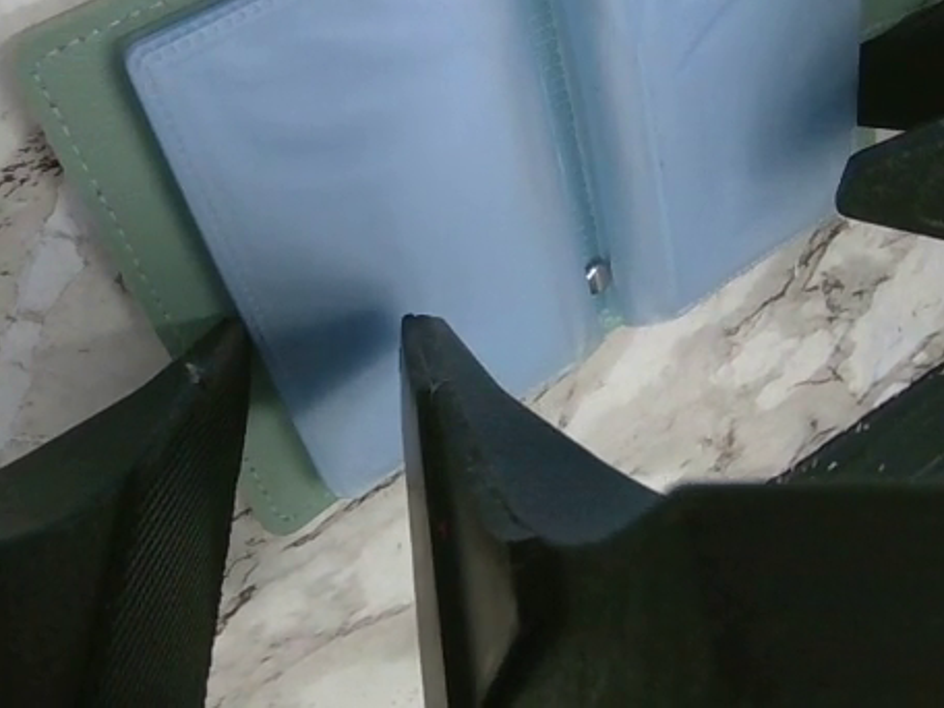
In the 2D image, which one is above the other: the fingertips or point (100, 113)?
Point (100, 113) appears above the fingertips in the 2D image.
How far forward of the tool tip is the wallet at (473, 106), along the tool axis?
Something like 2.8 cm.
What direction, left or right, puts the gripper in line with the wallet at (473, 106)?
Should be right.
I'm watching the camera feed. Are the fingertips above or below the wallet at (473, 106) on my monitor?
In the image, the fingertips are below the wallet at (473, 106).
